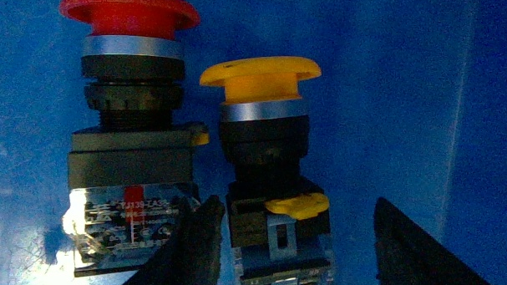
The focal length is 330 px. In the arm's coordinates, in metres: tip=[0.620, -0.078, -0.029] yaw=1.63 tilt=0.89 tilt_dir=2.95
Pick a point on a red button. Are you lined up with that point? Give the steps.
Red button: pixel (129, 95)
Going straight down, the gripper lands at: (290, 208)
Offset right in the picture ≈ -0.050 m
Offset up in the picture ≈ 0.031 m
Picture right, in the arm's axes = (cos(yaw), sin(yaw)) = (cos(1.63), sin(1.63)) = (-0.059, 0.998)
Picture up, in the arm's axes = (-sin(yaw), cos(yaw)) = (-0.998, -0.059)
Move = offset right × picture right + offset up × picture up = -0.050 × (-0.059, 0.998) + 0.031 × (-0.998, -0.059) = (-0.028, -0.052) m
Target = tip + move = (0.620, -0.078) + (-0.028, -0.052) = (0.592, -0.130) m
Distance to move = √((-0.028)² + (-0.052)²) = 0.059 m
Lined up (within 0.02 m)? 0.059 ≥ 0.02, so no
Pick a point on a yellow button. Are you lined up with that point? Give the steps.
Yellow button: pixel (263, 145)
Going straight down, the gripper lands at: (290, 208)
Offset right in the picture ≈ -0.009 m
Offset up in the picture ≈ 0.020 m
Picture right, in the arm's axes = (cos(yaw), sin(yaw)) = (cos(1.63), sin(1.63)) = (-0.059, 0.998)
Picture up, in the arm's axes = (-sin(yaw), cos(yaw)) = (-0.998, -0.059)
Move = offset right × picture right + offset up × picture up = -0.009 × (-0.059, 0.998) + 0.020 × (-0.998, -0.059) = (-0.019, -0.010) m
Target = tip + move = (0.620, -0.078) + (-0.019, -0.010) = (0.601, -0.088) m
Distance to move = √((-0.019)² + (-0.010)²) = 0.021 m
Lined up (within 0.02 m)? 0.021 ≥ 0.02, so no
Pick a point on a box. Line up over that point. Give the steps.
Box: pixel (401, 53)
Going straight down, the gripper lands at: (290, 208)
Offset right in the picture ≈ 0.063 m
Offset up in the picture ≈ 0.076 m
Picture right, in the arm's axes = (cos(yaw), sin(yaw)) = (cos(1.63), sin(1.63)) = (-0.059, 0.998)
Picture up, in the arm's axes = (-sin(yaw), cos(yaw)) = (-0.998, -0.059)
Move = offset right × picture right + offset up × picture up = 0.063 × (-0.059, 0.998) + 0.076 × (-0.998, -0.059) = (-0.080, 0.058) m
Target = tip + move = (0.620, -0.078) + (-0.080, 0.058) = (0.540, -0.020) m
Distance to move = √((-0.080)² + 0.058²) = 0.099 m
Already lined up (within 0.02 m)? 0.099 ≥ 0.02, so no
